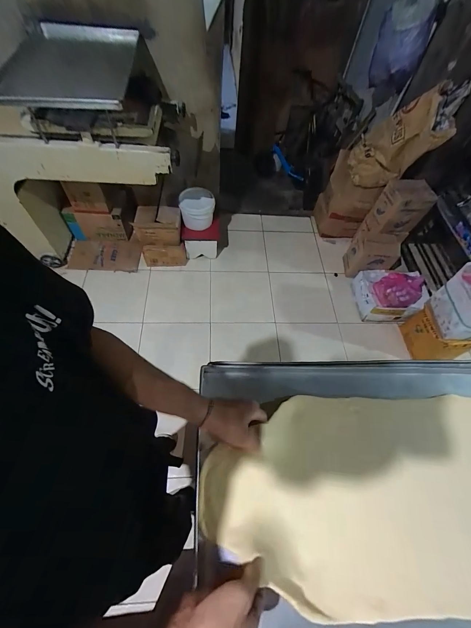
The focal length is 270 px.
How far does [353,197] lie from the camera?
177.3 cm

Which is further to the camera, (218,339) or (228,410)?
(218,339)

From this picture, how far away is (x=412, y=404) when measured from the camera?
54.2cm

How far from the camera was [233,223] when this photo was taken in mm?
2128

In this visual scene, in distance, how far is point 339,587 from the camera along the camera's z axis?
39.6cm

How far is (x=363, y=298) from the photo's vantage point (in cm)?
166.7

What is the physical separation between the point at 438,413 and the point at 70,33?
2.25 meters

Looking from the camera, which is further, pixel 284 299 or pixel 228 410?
pixel 284 299

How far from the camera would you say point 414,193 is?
4.977 feet

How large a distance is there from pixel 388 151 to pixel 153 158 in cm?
123.4

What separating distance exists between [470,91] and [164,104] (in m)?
1.50

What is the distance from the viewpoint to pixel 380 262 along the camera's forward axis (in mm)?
1709

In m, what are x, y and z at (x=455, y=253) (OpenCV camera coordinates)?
(1.539, -0.425, 1.902)

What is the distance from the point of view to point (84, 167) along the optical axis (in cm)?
127.6

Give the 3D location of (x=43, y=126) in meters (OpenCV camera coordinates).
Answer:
(-0.828, -0.810, 1.170)

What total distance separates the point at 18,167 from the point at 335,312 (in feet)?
6.00

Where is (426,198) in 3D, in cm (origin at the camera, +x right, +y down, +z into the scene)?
(106.0, -64.0, 150.4)

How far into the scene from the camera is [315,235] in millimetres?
2046

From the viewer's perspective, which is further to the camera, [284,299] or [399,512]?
[284,299]

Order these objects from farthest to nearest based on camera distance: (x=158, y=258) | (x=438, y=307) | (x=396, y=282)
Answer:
(x=158, y=258), (x=396, y=282), (x=438, y=307)

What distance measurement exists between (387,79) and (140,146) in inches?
64.43

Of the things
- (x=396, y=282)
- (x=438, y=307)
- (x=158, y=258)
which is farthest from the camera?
(x=158, y=258)

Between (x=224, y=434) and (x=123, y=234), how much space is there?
6.028 feet
